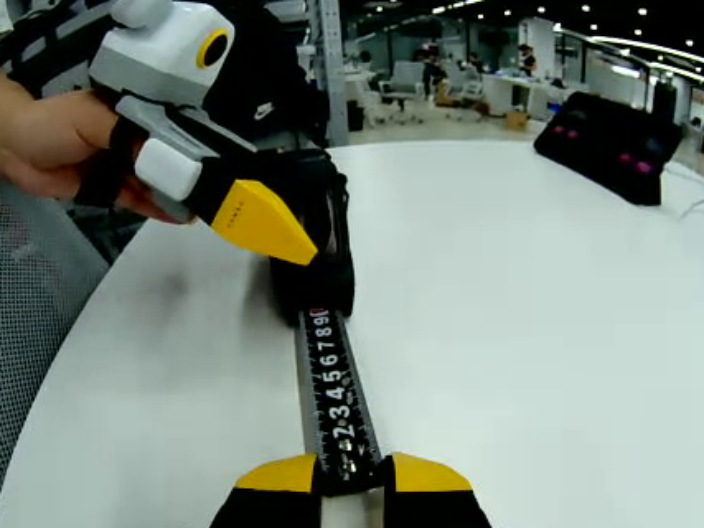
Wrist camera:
Any idea how far the surface at (439, 451) is from the surface at (384, 0)? Tell me briefly.
Just about 604.9 cm.

Any idea how far the surface at (216, 144) is from the surface at (441, 231)? Tell me briefly.
Just about 19.4 cm.

Any idea how far the surface at (417, 236) is from the surface at (175, 360)? Tell me briefly.
Just about 20.8 cm.

what is distance of the surface at (216, 144) to the camera
Answer in a sentence.
Its depth is about 20.6 cm.

How far is the surface at (384, 0) from where the picture was taken? Tell me briefly.
Approximately 438.9 cm.

Could you estimate how far the surface at (439, 451) is from the camera? Tell me briefly.
About 13.2 cm from the camera.

Given 11 cm, is the surface at (175, 360) nearer the camera than that?
No.

